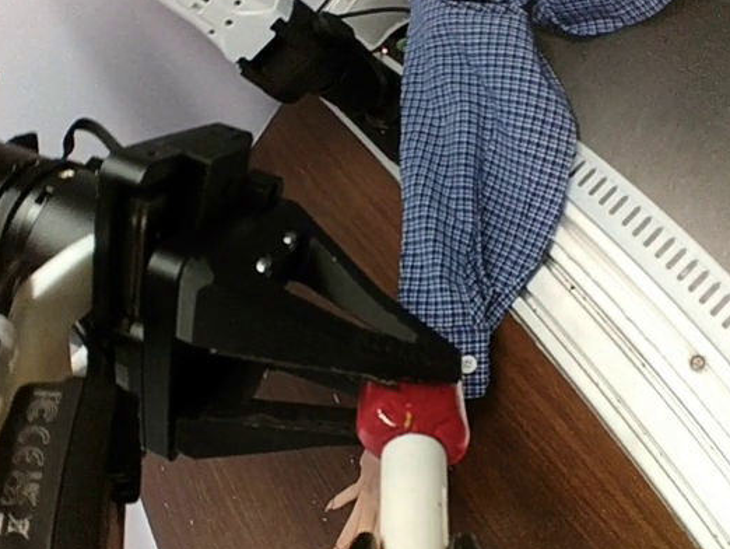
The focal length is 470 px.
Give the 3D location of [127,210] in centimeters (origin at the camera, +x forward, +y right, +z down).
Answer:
(10.3, -5.7, -1.6)

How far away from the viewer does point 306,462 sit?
451mm

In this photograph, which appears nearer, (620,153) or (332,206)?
(620,153)

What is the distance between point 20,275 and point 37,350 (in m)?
0.02

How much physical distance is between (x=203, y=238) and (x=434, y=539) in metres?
0.09

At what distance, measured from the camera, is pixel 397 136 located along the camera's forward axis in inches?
17.61

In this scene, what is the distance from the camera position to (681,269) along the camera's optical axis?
260 millimetres

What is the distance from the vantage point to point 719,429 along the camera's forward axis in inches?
8.77

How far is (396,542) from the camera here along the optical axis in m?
0.08

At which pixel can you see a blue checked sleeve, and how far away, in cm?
(490, 143), 35.5 cm

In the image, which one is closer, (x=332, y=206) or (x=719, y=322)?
(x=719, y=322)

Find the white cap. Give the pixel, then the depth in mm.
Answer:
(414, 523), 87 mm

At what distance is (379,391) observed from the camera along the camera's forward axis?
0.409 ft

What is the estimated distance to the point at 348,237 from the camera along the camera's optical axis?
46.7 centimetres

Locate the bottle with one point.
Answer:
(411, 416)

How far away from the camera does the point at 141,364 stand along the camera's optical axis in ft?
0.38

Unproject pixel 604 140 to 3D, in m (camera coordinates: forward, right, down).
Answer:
(0.311, 0.176, -0.103)

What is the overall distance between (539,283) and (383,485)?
0.26m

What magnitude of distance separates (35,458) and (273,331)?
62 millimetres

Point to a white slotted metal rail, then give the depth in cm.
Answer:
(677, 327), 25.5 cm

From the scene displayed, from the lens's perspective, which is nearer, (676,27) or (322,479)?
(676,27)
